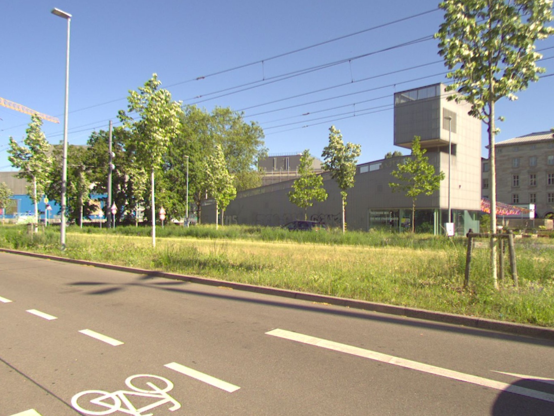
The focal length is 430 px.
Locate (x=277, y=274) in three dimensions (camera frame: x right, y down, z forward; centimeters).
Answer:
(2, 139, 924)

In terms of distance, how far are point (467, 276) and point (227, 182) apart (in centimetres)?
2237

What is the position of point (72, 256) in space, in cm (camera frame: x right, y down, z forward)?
(-701, 162, 1487)

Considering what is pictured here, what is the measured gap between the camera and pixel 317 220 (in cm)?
4752

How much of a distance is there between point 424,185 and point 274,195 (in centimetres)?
1965

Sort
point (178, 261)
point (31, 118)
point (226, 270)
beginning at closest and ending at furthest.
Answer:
point (226, 270), point (178, 261), point (31, 118)

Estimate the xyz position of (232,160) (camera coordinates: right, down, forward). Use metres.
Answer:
(-7.36, -7.80, 72.18)

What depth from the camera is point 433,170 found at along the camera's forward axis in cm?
3327

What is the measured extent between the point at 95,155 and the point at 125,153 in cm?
457

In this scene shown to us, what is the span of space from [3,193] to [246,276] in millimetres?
57458

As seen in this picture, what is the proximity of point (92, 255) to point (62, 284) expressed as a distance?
524 centimetres

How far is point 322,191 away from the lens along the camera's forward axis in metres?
47.1

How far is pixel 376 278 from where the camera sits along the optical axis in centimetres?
827

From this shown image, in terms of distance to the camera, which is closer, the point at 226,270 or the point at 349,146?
the point at 226,270

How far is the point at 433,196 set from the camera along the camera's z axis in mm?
37911

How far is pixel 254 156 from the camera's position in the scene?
3030 inches

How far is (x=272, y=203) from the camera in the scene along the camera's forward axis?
52.9 metres

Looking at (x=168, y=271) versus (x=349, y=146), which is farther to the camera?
(x=349, y=146)

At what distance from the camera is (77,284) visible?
968 cm

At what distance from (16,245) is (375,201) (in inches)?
1249

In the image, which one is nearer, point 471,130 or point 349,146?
point 349,146

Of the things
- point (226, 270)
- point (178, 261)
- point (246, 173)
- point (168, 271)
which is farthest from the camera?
point (246, 173)

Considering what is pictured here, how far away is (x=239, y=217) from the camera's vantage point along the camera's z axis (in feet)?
188
